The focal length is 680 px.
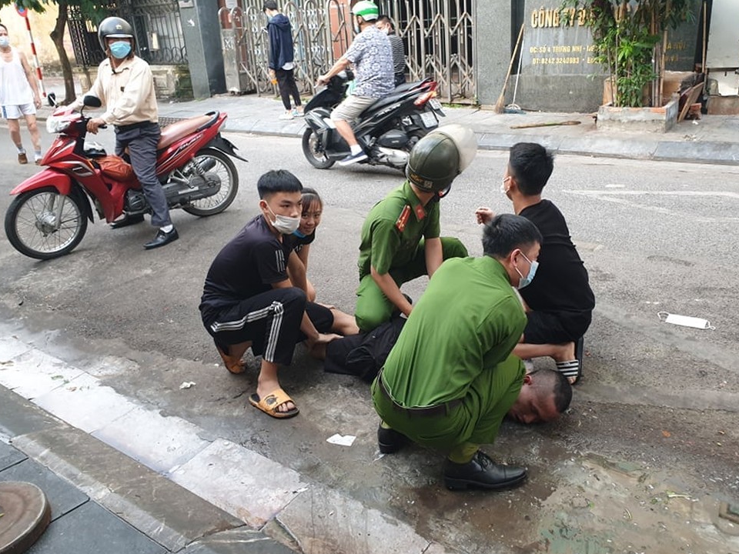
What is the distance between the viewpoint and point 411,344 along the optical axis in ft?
8.27

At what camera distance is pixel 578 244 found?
16.7 ft

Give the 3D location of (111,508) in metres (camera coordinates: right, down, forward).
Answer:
(-0.95, 0.85, 2.54)

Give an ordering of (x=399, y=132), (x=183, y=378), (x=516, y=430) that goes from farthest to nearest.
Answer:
(x=399, y=132), (x=183, y=378), (x=516, y=430)

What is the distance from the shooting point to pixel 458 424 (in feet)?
8.12

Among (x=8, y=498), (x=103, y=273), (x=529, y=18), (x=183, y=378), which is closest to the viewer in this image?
(x=8, y=498)

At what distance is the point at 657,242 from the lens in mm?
4988

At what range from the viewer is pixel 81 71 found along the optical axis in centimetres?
1614

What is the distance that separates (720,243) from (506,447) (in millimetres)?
2904

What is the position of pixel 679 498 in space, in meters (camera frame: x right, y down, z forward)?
(1.15, 0.82, 2.52)

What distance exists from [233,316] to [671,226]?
363 centimetres

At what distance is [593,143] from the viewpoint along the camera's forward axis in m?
8.10

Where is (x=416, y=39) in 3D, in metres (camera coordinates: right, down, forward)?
(0.79, -4.02, 11.51)

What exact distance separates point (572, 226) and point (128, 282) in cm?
348

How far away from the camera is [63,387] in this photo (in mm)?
3737

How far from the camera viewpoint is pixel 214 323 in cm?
342

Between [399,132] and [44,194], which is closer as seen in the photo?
[44,194]

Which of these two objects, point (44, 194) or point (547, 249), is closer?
point (547, 249)

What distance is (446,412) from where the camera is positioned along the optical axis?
7.98 ft

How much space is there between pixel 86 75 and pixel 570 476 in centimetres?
1622

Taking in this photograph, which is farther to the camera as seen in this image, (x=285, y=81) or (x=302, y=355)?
(x=285, y=81)

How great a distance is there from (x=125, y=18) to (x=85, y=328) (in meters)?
12.9

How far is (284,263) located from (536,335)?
4.19 feet
